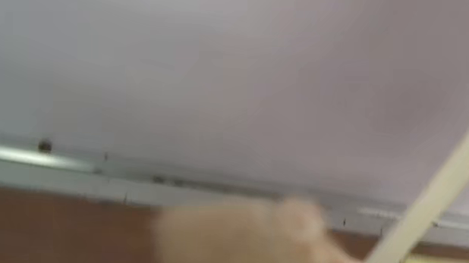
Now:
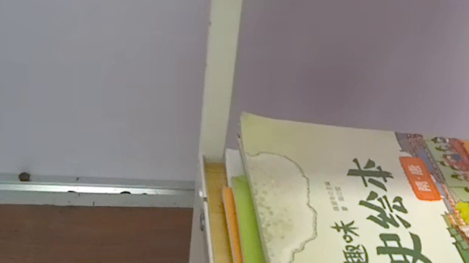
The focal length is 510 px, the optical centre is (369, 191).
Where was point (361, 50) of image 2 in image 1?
[457, 77]
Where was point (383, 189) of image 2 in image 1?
out of view
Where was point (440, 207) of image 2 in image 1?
out of view
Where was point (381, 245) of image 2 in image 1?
out of view
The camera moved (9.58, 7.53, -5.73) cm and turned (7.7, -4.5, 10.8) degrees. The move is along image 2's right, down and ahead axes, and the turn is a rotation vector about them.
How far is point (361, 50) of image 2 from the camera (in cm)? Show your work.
Match in image 1: (457, 77)
Lens distortion: small, but non-square pixels can throw off triangulation
Depth ~ 46.0 cm
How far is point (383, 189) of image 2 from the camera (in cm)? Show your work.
Match in image 1: out of view, so can't triangulate
Depth ~ 24.0 cm
